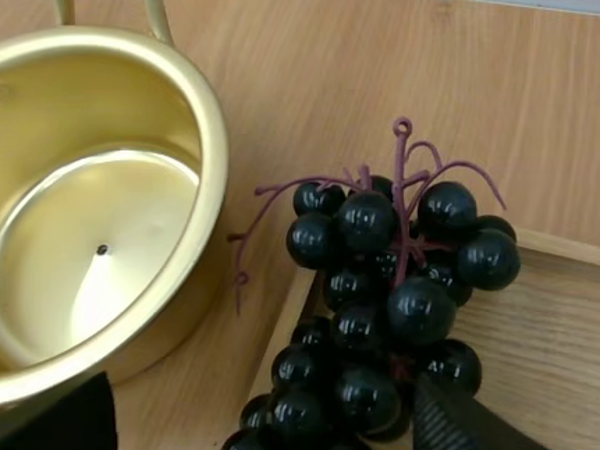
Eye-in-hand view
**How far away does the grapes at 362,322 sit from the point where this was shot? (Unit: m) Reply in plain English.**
That's 0.170 metres.

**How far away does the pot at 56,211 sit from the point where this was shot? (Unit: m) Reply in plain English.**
That's 0.283 metres.

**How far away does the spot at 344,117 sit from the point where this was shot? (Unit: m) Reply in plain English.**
That's 0.282 metres.

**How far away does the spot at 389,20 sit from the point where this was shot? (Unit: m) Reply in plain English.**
That's 0.308 metres.

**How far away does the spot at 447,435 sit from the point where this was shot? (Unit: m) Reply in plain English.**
That's 0.091 metres.

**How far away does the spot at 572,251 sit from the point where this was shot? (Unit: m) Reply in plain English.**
That's 0.204 metres.

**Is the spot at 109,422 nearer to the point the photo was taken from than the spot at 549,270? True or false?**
true

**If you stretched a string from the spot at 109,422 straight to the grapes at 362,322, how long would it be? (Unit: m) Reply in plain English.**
They're about 0.083 metres apart.

